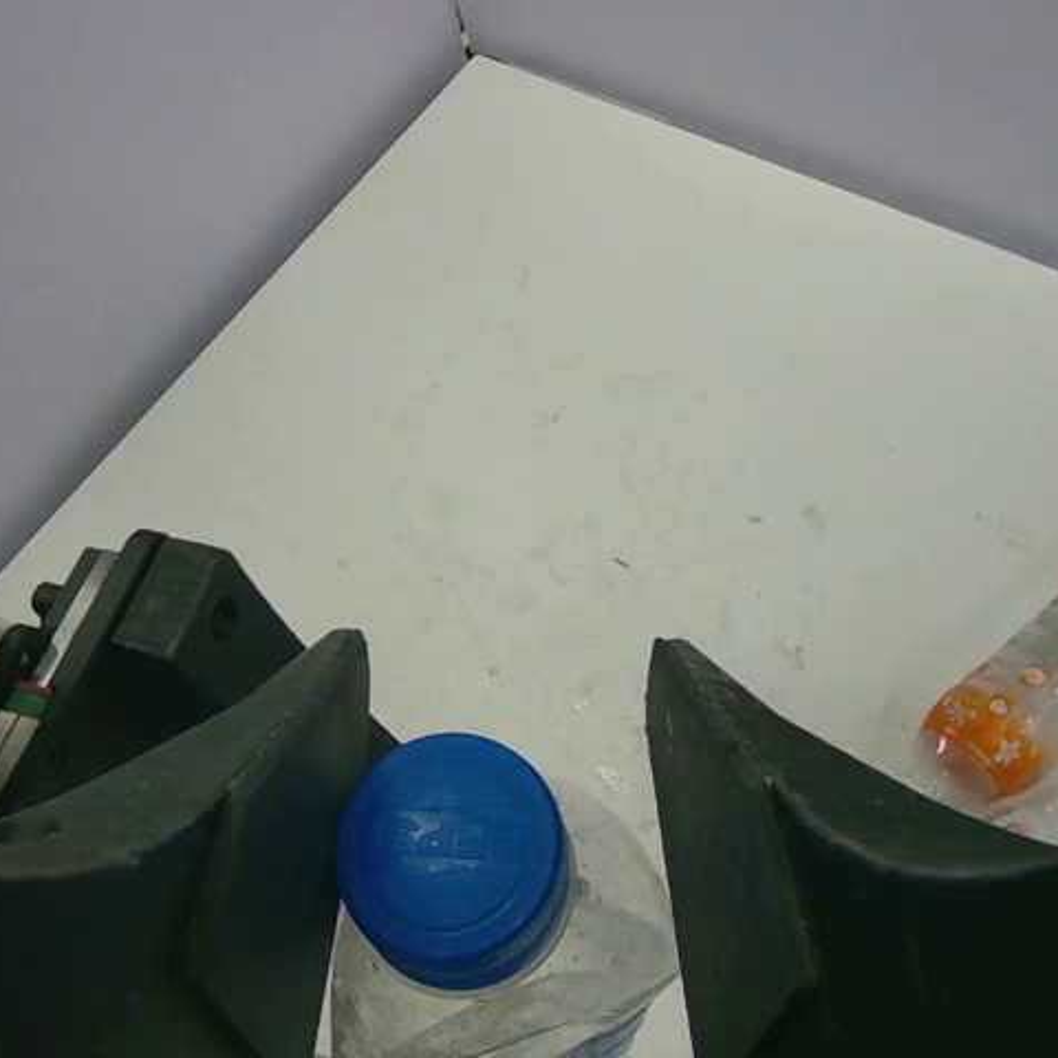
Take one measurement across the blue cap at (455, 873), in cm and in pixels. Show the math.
Real span ≈ 3.0 cm
Endpoints: (455, 735), (455, 988)
Span in pixels = 988 - 735 = 253 px
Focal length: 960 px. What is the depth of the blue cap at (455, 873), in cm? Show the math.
Distance = focal length * real span / span in pixels = 960 * 3.0 / 253 = 11.4 cm
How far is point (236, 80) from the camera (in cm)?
69.9
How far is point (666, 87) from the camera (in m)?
0.774
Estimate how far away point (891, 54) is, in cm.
62.9
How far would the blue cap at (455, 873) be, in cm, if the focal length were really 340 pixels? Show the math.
Distance = focal length * real span / span in pixels = 340 * 3.0 / 253 = 4.0 cm
